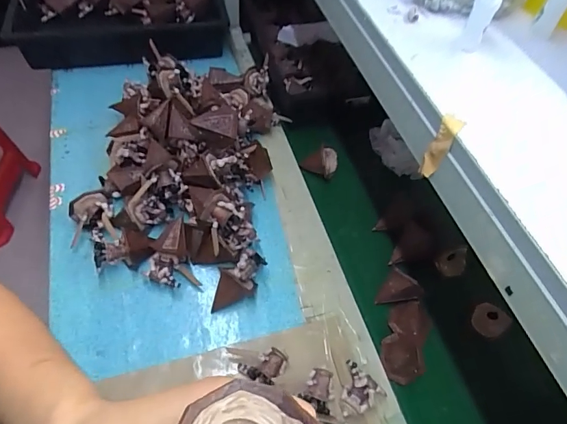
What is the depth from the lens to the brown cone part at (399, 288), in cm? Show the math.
Edge pixels: (378, 292), (423, 291)
Actual size parallel to the image plane ≈ 7.0 cm
Size in the image = √((423 - 378)² + (292 - 291)²) = 45 px
Focal length ≈ 410 px
Distance = focal length · actual size / size in the image = 410 · 7.0 / 45 = 63.8 cm
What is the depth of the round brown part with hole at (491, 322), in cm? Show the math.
Edge pixels: (475, 307), (507, 330)
Actual size parallel to the image plane ≈ 6.0 cm
Size in the image = √((507 - 475)² + (330 - 307)²) = 39 px
Distance = focal length · actual size / size in the image = 410 · 6.0 / 39 = 63.1 cm
